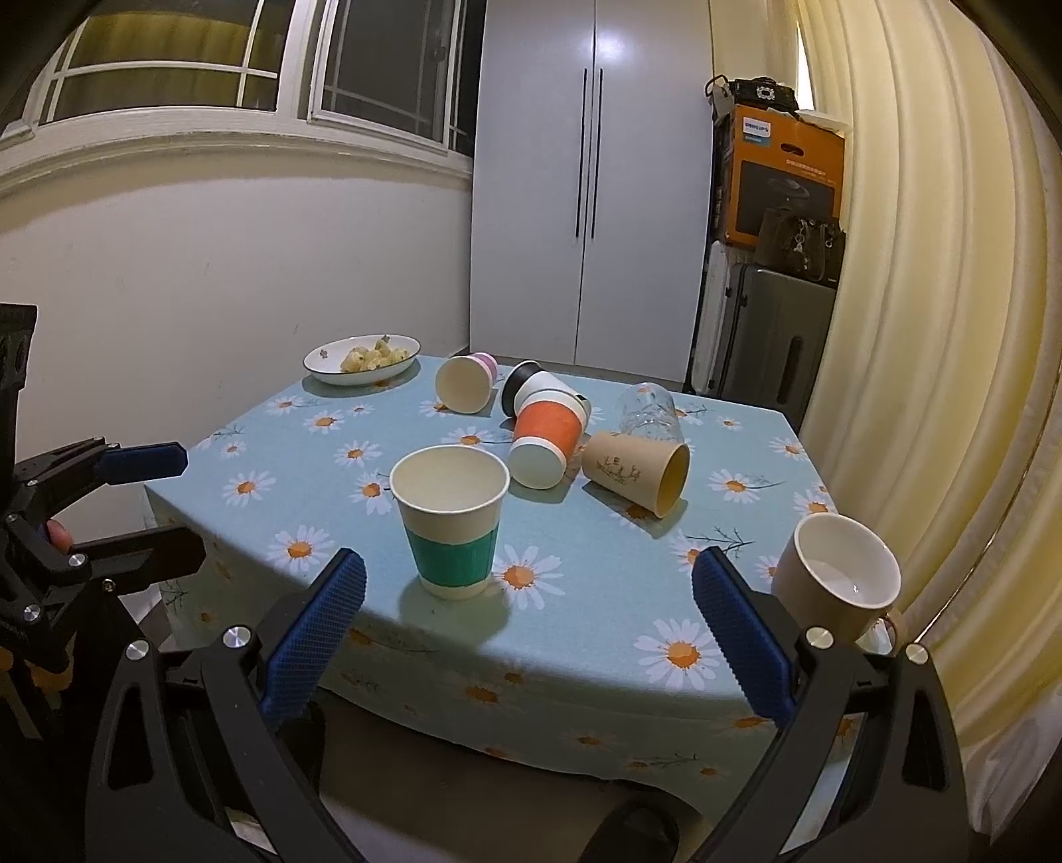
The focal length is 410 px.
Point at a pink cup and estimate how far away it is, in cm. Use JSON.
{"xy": [466, 382], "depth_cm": 51.1}
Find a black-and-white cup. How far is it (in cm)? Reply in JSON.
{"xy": [528, 384], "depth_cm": 46.7}
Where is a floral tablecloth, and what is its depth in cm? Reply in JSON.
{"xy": [598, 598], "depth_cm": 27.8}
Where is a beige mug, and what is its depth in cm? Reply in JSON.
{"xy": [838, 576], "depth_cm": 23.7}
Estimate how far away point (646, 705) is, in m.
0.214
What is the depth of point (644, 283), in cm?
154.1
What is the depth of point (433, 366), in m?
0.678
